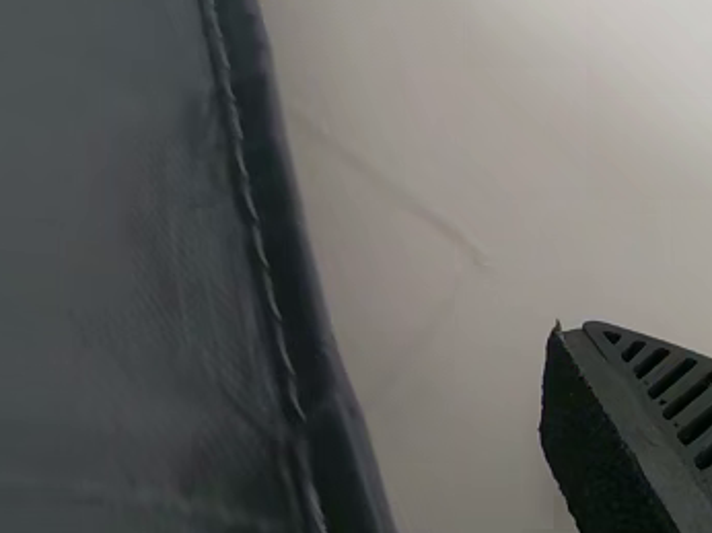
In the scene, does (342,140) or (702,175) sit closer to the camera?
(702,175)

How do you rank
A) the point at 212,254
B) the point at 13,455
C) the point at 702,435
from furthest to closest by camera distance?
the point at 212,254 > the point at 13,455 > the point at 702,435

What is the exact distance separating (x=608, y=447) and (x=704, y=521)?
0.018 m

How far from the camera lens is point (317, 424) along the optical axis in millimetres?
142

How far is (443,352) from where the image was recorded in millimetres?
152

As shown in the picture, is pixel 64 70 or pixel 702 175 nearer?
pixel 702 175

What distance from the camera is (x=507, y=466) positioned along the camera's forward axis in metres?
0.141

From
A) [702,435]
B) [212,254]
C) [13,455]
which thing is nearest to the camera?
[702,435]

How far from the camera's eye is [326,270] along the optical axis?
0.158 m

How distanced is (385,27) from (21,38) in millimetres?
78

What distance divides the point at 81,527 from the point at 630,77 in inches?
4.96

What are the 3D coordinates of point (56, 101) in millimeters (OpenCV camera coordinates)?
(-62, -34, 166)

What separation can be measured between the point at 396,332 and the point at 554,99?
0.054m

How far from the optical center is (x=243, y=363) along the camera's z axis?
0.488 ft

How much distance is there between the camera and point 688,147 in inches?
5.63

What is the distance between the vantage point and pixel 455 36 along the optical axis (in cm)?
17.0

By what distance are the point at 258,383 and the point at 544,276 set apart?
5.5cm

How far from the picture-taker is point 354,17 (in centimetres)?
18.3

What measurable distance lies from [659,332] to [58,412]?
10.5 cm

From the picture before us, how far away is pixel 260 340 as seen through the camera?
0.150 metres

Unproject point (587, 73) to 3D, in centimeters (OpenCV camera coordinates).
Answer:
(4.3, -3.6, 15.5)

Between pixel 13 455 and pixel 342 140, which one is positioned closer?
pixel 13 455

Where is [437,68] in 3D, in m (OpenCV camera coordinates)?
(0.017, -0.041, 0.169)
